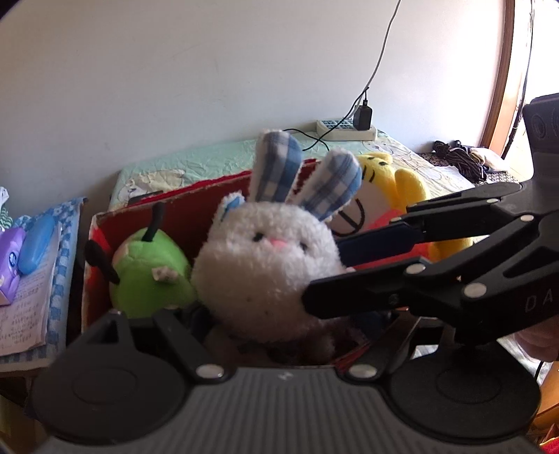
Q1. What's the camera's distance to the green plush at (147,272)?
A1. 13.7 cm

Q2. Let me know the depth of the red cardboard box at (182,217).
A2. 23.0 cm

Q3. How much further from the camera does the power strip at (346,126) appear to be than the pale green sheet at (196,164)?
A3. 13.5 cm

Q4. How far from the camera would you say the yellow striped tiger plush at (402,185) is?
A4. 20.8 cm

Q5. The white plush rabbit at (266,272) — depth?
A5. 10.8 cm

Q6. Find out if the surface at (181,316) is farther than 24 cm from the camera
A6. no

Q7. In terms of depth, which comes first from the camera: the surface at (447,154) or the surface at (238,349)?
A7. the surface at (238,349)

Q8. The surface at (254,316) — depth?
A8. 10.9 cm

